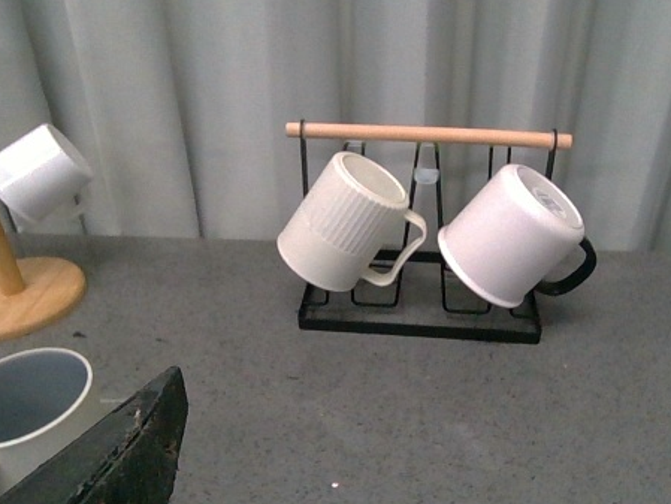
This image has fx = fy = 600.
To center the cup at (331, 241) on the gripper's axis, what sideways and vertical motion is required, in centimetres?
left 4.2, down 17.1

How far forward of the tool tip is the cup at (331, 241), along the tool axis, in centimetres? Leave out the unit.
35.3

